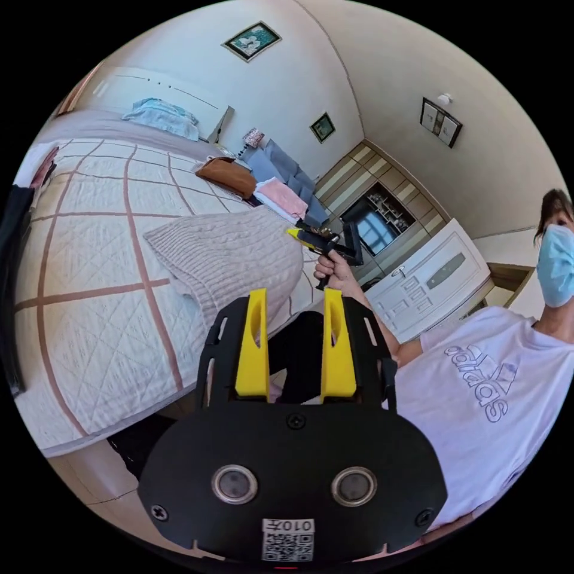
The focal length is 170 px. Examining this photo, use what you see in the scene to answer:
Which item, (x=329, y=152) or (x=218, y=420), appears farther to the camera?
(x=329, y=152)

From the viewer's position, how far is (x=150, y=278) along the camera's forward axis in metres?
0.231

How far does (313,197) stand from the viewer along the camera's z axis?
3668 millimetres

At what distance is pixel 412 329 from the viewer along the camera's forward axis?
1.963 metres

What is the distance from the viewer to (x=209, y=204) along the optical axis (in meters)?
0.532

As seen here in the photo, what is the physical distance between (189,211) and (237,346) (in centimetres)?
51.5

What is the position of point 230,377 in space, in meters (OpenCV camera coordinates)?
(-0.025, 0.037, 0.065)

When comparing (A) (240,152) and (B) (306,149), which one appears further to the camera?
(B) (306,149)

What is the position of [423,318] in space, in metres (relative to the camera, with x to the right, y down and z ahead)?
(1.879, 0.367, 1.880)

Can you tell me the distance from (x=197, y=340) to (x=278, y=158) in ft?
10.184

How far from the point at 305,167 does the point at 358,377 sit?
4213mm

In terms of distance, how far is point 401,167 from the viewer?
2892mm

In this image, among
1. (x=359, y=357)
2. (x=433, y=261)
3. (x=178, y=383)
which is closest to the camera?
(x=359, y=357)

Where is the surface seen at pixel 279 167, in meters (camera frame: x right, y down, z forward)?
(-0.153, -2.154, 2.411)

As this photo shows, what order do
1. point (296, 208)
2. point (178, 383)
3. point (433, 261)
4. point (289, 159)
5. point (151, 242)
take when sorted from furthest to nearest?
point (289, 159)
point (433, 261)
point (296, 208)
point (151, 242)
point (178, 383)

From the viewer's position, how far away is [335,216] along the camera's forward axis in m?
3.962

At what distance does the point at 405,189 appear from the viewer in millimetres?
3008

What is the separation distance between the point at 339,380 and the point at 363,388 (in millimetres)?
11

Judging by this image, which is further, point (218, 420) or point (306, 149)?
point (306, 149)

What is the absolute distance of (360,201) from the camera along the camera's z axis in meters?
3.692

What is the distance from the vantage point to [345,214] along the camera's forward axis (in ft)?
12.895

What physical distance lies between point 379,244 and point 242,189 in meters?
3.904
